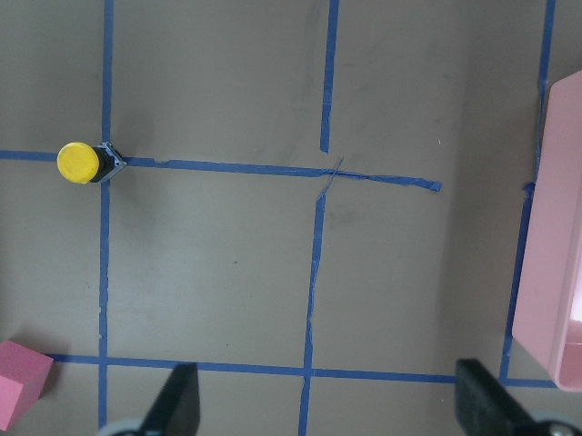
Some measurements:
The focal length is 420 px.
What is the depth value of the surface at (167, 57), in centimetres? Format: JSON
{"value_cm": 45.6}

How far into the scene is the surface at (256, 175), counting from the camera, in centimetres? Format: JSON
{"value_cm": 47.4}

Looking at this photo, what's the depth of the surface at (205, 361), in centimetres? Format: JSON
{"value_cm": 50.2}

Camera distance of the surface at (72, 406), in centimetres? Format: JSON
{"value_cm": 50.7}

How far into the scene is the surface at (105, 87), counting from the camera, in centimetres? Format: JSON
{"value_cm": 46.0}

